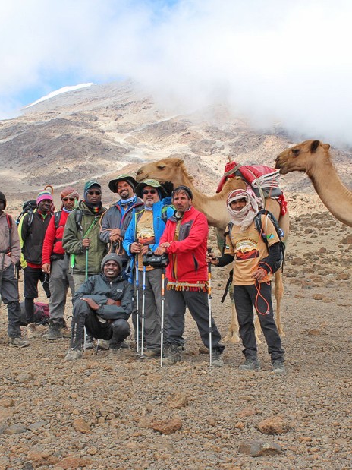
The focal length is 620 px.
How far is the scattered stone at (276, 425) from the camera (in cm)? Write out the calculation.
Edges: (256, 428), (290, 423)
True span ~ 28.8 cm
Span in the image = sqrt((290 - 256)**2 + (428 - 423)**2) = 34 px
Depth = focal length * true span / span in the image = 620 * 28.8 / 34 = 525.2 cm
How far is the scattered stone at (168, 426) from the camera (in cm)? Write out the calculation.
Edges: (150, 427), (182, 423)
True span ~ 26.9 cm
Span in the image = sqrt((182 - 150)**2 + (427 - 423)**2) = 32 px
Depth = focal length * true span / span in the image = 620 * 26.9 / 32 = 521.2 cm
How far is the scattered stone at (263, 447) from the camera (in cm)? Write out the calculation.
Edges: (237, 448), (282, 449)
True span ~ 34.1 cm
Span in the image = sqrt((282 - 237)**2 + (449 - 448)**2) = 45 px
Depth = focal length * true span / span in the image = 620 * 34.1 / 45 = 469.8 cm
